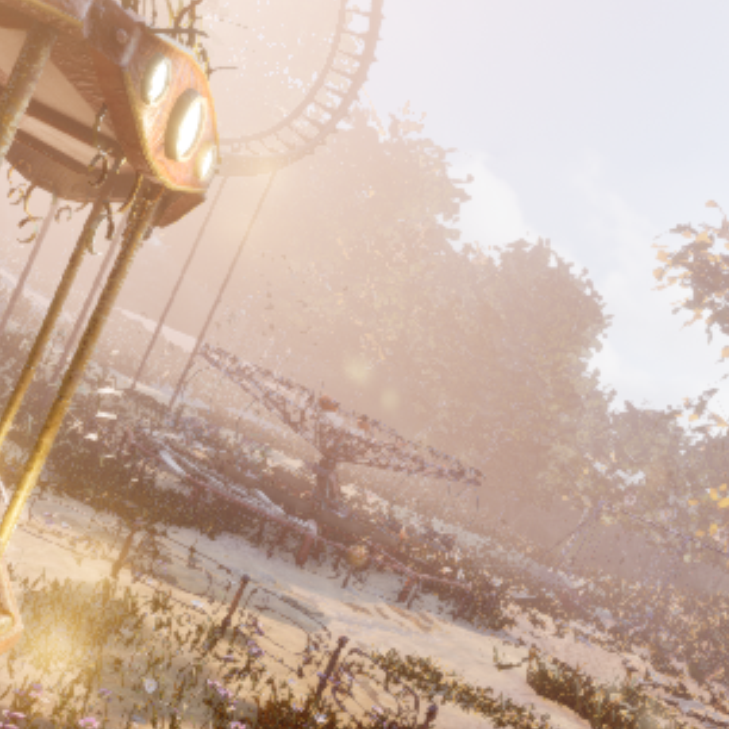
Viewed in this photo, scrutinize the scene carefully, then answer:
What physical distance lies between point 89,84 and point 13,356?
26365mm

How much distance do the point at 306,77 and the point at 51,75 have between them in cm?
8655

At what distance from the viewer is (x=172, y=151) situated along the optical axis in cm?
490

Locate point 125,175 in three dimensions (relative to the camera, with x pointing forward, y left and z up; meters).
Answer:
(7.63, 2.01, 1.54)

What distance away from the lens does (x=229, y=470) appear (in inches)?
930

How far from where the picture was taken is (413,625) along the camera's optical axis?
18.0 metres

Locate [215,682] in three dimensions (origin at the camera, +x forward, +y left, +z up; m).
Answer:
(9.00, 1.78, -3.87)

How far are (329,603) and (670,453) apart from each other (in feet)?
218

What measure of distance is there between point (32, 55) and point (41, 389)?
27693mm

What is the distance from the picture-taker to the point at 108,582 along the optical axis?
37.2 ft

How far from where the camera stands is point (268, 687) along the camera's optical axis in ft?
32.9

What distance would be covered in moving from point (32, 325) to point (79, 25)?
4832 cm

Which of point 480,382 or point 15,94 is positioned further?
point 480,382

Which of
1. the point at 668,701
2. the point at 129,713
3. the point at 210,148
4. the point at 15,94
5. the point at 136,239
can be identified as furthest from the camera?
the point at 668,701

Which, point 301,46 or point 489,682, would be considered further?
point 301,46

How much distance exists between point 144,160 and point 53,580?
27.4 feet

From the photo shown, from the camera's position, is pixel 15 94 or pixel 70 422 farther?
pixel 70 422

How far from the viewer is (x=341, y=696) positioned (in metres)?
10.7

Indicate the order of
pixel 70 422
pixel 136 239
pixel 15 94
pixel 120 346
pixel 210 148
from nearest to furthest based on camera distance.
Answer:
pixel 15 94, pixel 210 148, pixel 136 239, pixel 70 422, pixel 120 346

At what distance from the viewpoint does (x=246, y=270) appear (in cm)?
7783

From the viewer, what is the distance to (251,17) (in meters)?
83.6

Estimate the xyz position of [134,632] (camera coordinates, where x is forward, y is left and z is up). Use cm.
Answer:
(998, 293, -354)

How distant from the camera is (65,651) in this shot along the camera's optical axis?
28.8 ft
